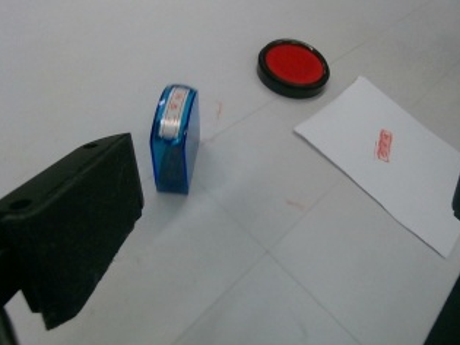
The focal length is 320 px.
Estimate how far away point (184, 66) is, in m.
0.283
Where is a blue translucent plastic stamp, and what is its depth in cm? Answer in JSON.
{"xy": [175, 133], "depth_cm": 17.6}
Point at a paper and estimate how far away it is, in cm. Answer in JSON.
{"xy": [402, 164], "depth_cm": 27.2}
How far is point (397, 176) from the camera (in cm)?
26.4
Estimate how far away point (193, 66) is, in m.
0.285
